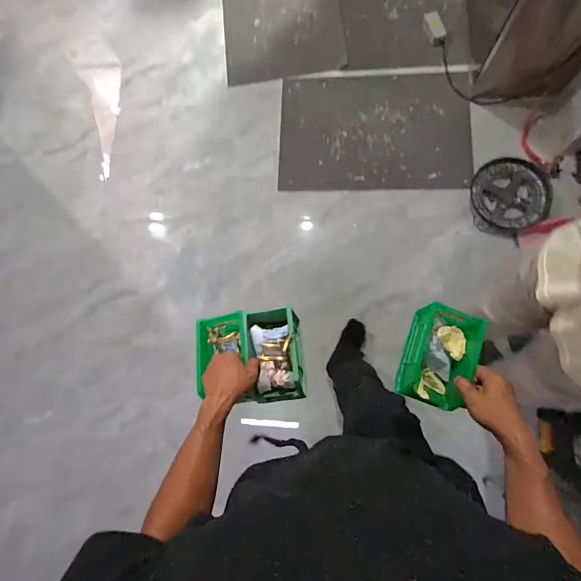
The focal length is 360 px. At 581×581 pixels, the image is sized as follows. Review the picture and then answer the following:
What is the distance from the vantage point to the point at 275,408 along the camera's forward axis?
1266 millimetres

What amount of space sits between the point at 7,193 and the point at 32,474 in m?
1.258

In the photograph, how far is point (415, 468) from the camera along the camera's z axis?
50.0 centimetres

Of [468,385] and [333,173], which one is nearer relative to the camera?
[468,385]

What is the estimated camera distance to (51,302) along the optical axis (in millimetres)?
1527

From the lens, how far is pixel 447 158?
1.569m

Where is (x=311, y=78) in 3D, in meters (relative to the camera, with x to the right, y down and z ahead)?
(0.100, -1.009, 1.693)

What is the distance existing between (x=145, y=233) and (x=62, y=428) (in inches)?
34.95

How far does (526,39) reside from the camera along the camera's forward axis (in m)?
1.481

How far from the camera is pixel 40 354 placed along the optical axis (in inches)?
58.58

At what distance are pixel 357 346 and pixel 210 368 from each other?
0.858m

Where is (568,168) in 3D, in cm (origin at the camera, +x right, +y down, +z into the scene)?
(117.9, -51.7, 150.4)

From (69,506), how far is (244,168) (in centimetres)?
157.7

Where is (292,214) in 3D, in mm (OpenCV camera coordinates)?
(9, -335, 1563)

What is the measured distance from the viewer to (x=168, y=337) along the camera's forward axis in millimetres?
1507

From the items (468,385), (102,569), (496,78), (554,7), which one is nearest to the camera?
(102,569)

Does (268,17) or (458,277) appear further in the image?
(268,17)

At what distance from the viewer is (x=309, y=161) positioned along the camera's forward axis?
5.407ft

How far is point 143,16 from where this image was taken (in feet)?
5.827

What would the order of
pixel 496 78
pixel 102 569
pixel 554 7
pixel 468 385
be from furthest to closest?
pixel 496 78
pixel 554 7
pixel 468 385
pixel 102 569

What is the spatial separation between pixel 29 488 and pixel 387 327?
156.1cm

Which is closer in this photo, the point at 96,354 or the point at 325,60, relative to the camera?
the point at 96,354

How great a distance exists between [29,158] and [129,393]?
1.258 metres
